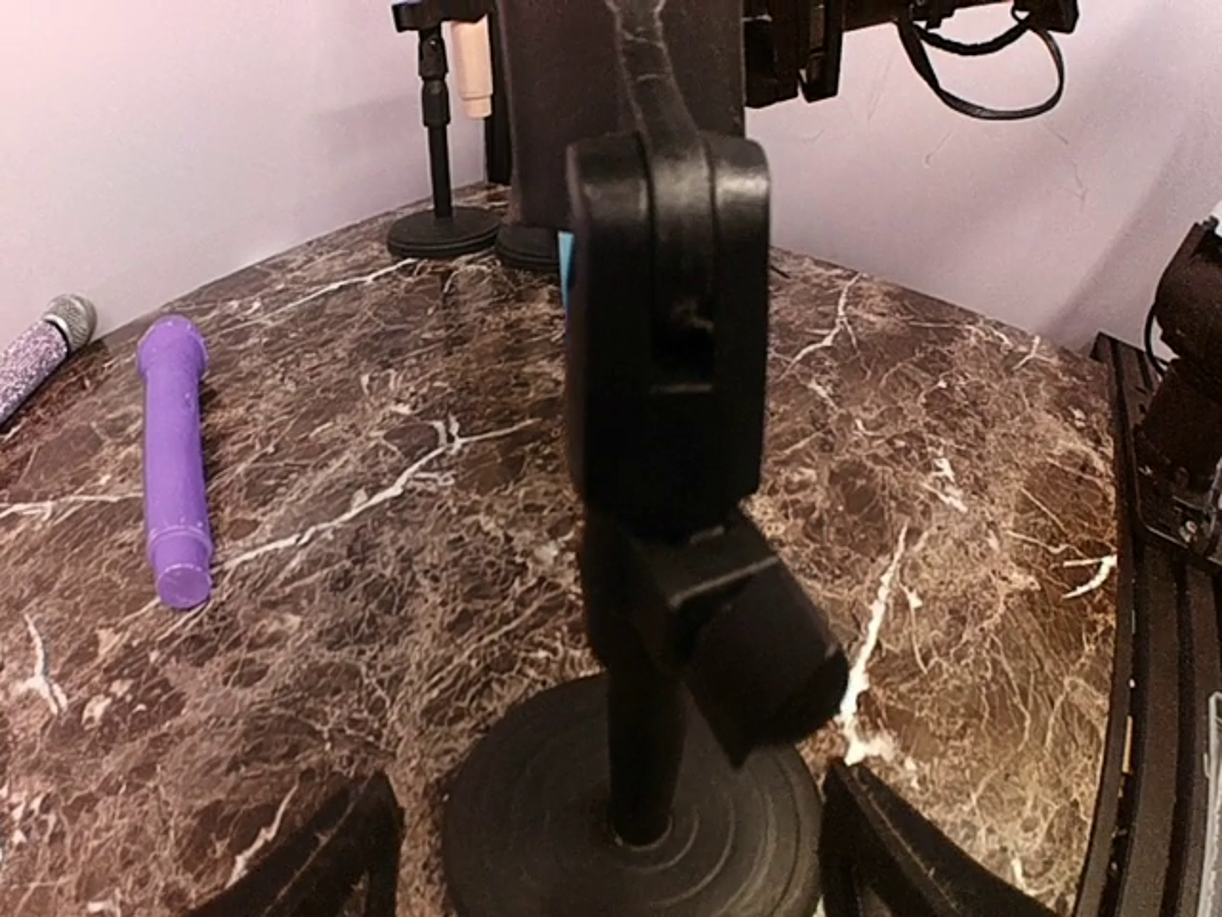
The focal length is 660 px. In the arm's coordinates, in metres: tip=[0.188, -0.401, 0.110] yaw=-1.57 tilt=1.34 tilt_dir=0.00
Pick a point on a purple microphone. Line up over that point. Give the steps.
Purple microphone: at (172, 358)
Spot straight below the gripper: below the picture
Offset right in the picture: about -0.252 m
Offset up in the picture: about 0.257 m
Picture right, in the arm's axes = (cos(yaw), sin(yaw)) = (cos(-1.57), sin(-1.57)) = (0.001, -1.000)
Picture up, in the arm's axes = (-sin(yaw), cos(yaw)) = (1.000, 0.001)
Move = offset right * picture right + offset up * picture up = -0.252 * (0.001, -1.000) + 0.257 * (1.000, 0.001) = (0.257, 0.252) m
New position = tip + move = (0.188, -0.401) + (0.257, 0.252) = (0.445, -0.149) m
Length of the move = sqrt(0.257^2 + 0.252^2) = 0.360 m
Lined up already (within 0.02 m)? 0.360 >= 0.02, so no
